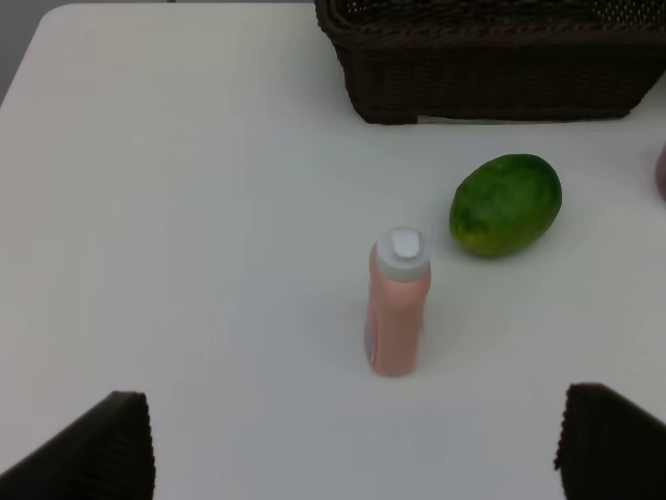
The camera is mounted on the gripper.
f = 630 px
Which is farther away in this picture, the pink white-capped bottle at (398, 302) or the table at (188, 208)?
The table is further.
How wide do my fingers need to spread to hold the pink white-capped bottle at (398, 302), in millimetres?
Probably around 31 mm.
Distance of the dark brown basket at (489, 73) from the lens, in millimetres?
The dark brown basket at (489, 73) sits about 489 mm away.
